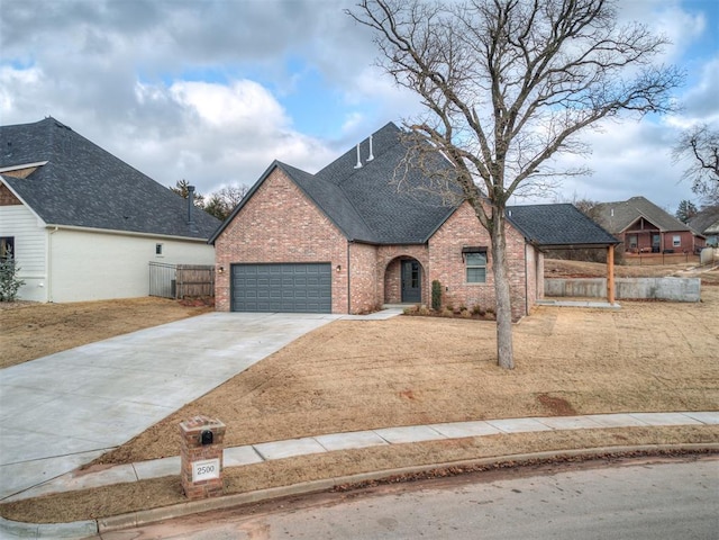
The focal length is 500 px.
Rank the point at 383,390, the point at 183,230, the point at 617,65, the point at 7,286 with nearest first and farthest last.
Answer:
the point at 383,390
the point at 617,65
the point at 7,286
the point at 183,230

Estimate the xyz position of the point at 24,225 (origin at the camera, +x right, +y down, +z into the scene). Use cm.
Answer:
(-1343, -178, 2022)

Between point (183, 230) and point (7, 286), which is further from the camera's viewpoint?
point (183, 230)

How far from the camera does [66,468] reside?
730cm

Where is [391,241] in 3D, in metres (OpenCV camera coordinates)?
(1.50, -1.34, 23.66)

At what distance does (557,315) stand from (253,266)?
13.1 m

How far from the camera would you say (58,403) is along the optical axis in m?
10.1

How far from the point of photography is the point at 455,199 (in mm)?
13500

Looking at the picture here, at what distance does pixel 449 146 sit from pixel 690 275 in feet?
103

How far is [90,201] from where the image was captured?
2308 centimetres

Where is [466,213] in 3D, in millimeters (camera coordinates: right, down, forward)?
(4653, -2461, 21891)

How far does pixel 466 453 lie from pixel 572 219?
20.1m

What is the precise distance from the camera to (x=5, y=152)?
80.8ft

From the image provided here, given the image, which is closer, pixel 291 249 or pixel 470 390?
pixel 470 390

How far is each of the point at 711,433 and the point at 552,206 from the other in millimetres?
18850

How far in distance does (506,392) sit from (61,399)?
9445 mm

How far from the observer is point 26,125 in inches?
1020

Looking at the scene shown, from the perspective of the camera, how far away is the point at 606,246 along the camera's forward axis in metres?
23.8

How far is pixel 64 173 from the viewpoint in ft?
76.9

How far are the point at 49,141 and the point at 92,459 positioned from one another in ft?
73.2

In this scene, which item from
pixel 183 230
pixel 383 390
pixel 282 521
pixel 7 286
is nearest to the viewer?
pixel 282 521

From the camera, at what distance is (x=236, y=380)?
1145cm

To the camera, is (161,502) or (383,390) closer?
(161,502)
